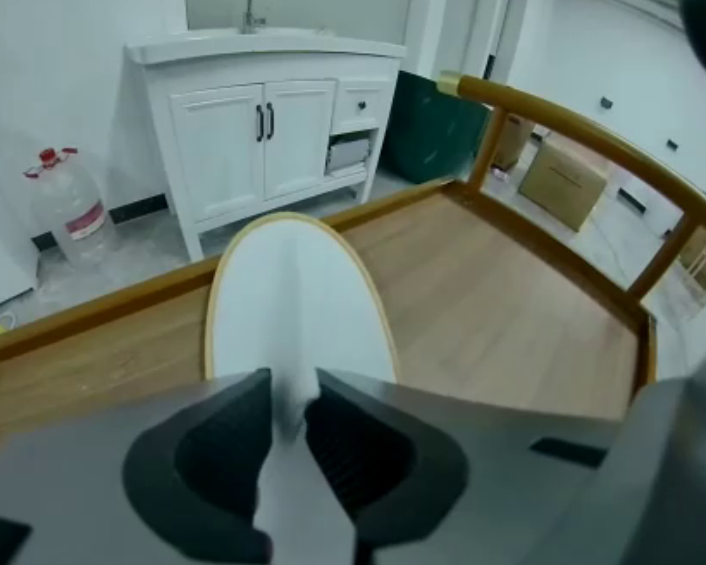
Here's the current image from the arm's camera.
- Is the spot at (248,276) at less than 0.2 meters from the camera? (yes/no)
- Yes
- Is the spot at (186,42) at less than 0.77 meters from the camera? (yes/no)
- Yes
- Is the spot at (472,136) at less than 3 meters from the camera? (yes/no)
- Yes
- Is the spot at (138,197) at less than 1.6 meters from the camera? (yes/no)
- Yes
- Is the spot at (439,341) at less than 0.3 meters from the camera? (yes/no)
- Yes
